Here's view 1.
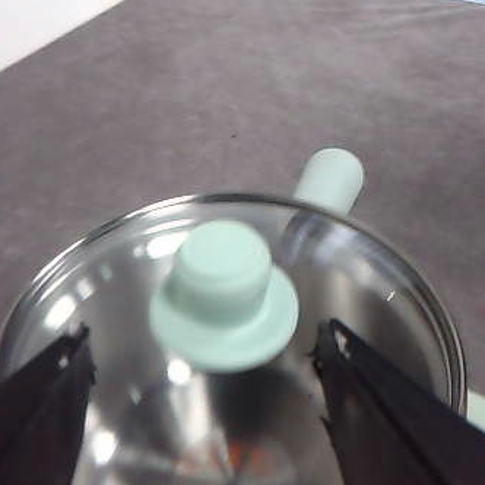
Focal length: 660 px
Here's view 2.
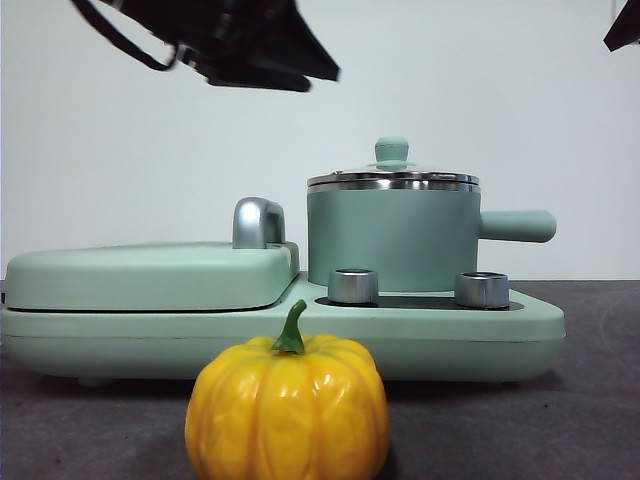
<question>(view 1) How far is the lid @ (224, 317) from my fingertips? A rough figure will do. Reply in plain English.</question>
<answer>roughly 0.09 m</answer>
